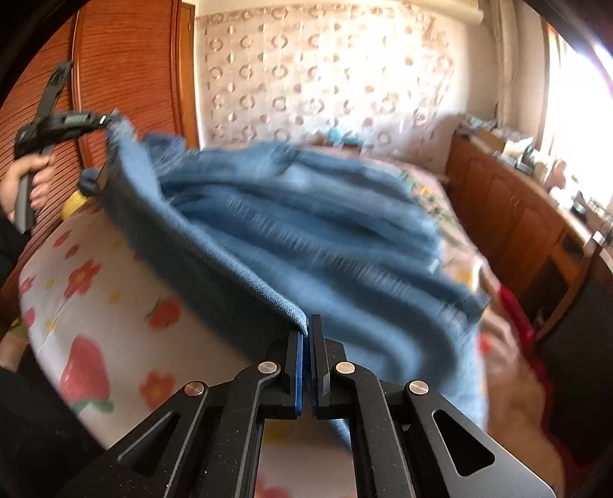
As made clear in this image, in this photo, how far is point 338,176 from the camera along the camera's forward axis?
313 mm

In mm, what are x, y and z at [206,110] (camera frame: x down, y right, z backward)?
(-1456, -917, -1751)

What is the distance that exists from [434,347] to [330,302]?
7.8 cm

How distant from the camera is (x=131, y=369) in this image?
0.129 m

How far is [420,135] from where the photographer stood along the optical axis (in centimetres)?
161.6

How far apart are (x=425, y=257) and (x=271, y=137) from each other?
2.085 meters

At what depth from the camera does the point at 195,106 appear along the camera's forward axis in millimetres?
1625

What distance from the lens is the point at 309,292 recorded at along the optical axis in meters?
0.155

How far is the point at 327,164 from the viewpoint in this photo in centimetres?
33.5

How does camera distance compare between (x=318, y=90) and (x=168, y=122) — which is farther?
(x=318, y=90)

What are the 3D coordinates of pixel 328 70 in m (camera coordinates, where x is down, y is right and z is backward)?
(-1.560, 0.197, -1.426)

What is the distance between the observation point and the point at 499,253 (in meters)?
1.065

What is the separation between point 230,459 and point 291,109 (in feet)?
7.060

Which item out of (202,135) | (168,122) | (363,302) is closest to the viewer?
(363,302)

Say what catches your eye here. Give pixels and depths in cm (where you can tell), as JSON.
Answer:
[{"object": "flowered sheet", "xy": [96, 307]}, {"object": "pants", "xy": [307, 230], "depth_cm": 19.9}]

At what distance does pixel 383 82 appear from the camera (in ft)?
4.612

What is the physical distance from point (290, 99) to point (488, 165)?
161.7 centimetres

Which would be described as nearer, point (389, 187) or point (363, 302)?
point (363, 302)
